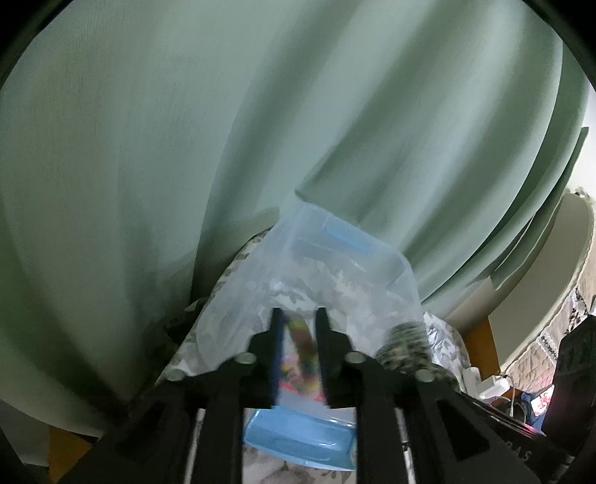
### Pixel (212, 127) nearer to the lens than pixel (417, 162)? Write 1 for yes and 0 for no.
1

### Which is nearer to the camera, would you say: pixel (399, 301) or pixel (445, 366)?
pixel (399, 301)

### From pixel (417, 162), how far is pixel (303, 161)? Give it in m.
approximately 0.207 meters

### Compare the depth of pixel (294, 398) and pixel (322, 352); which is closer to the camera?
pixel (322, 352)

### How far does pixel (303, 161) lie from the point of view of this shot? Give it in m.
approximately 0.386 meters

### How far is pixel (322, 352) from pixel (445, 366)? Give it in m.
approximately 0.529 meters

